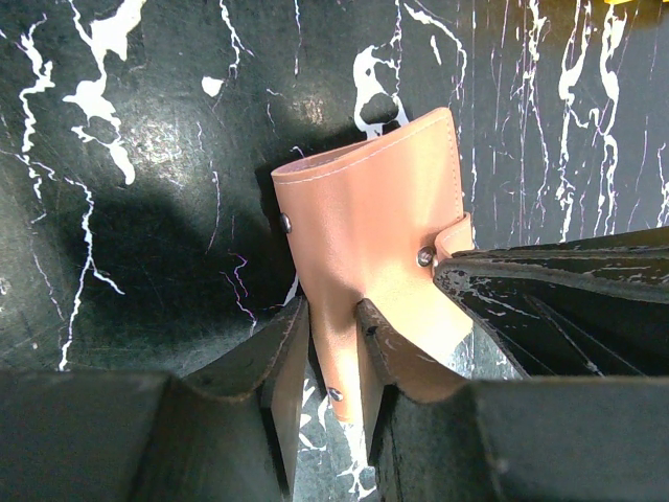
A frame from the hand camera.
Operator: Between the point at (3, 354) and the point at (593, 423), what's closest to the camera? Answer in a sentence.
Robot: The nearer one is the point at (593, 423).
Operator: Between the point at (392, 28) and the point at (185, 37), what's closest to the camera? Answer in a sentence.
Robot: The nearer one is the point at (185, 37).
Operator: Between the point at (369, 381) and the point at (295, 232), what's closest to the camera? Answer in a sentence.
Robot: The nearer one is the point at (369, 381).
